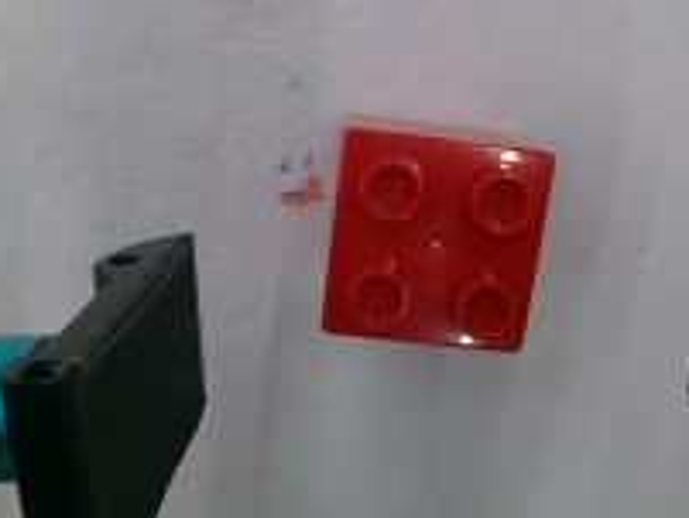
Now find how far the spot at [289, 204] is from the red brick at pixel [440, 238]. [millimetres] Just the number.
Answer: 46
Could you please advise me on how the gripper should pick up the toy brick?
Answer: Please grip it gently but firmly by two opposite flat sides, keeping the jaws clear of the studs on top.
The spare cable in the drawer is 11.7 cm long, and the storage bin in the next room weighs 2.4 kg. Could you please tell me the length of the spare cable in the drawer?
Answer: The spare cable in the drawer is 11.7 cm long.
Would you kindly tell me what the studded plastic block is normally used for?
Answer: It is a toy normally used for building things by joining it to other matching blocks.
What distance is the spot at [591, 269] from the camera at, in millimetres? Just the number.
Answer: 149
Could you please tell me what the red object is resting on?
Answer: The red object is resting on a white surface.
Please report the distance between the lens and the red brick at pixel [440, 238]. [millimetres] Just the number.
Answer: 110
